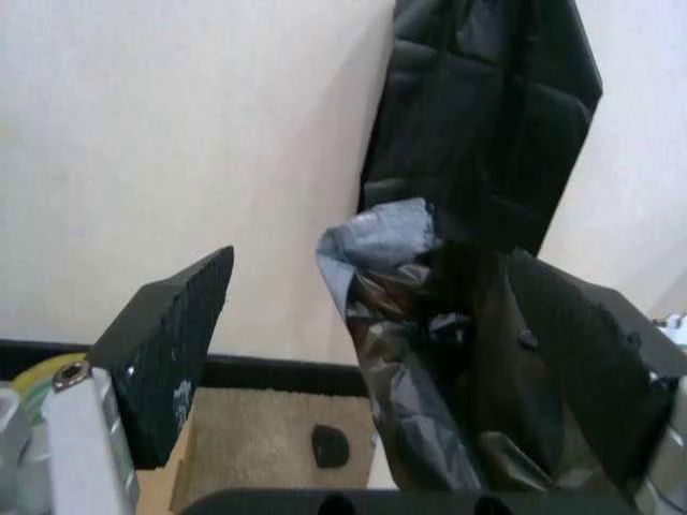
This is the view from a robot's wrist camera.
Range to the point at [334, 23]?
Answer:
Around 40.8 cm.
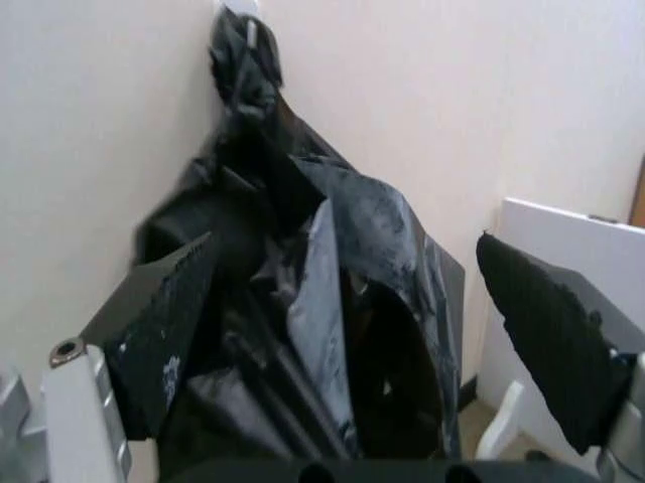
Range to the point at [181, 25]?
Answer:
Around 32.5 cm.
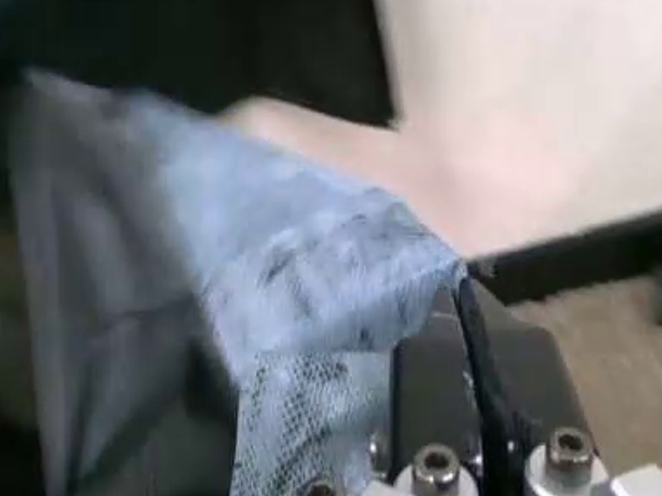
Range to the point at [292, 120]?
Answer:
Around 43.5 cm.
